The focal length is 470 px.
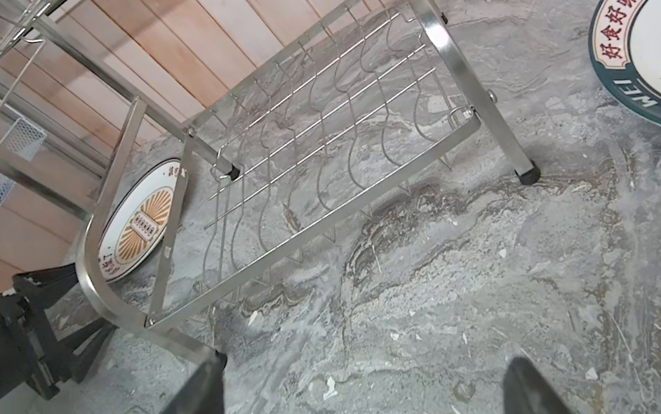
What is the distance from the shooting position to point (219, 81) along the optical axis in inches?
30.52

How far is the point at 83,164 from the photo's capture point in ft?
3.033

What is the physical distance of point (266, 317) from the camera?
45.2 centimetres

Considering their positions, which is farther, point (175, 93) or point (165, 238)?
point (175, 93)

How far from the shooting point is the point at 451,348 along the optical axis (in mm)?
322

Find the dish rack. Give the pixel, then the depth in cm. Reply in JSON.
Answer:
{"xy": [304, 111], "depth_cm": 58.6}

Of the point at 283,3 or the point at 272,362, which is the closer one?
the point at 272,362

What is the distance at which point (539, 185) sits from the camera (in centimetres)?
33.2

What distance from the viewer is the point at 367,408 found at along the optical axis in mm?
343

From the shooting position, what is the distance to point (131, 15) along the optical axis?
702mm

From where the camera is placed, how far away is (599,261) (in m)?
0.284

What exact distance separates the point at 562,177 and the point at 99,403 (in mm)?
503

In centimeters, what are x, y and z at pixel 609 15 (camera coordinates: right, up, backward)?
(21.7, 13.8, -33.1)

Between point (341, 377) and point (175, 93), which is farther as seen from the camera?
point (175, 93)

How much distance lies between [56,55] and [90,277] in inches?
22.01

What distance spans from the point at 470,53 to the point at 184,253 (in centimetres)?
39.6

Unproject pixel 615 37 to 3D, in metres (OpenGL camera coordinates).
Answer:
(0.215, 0.119, -0.325)

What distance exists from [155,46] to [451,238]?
1.943ft
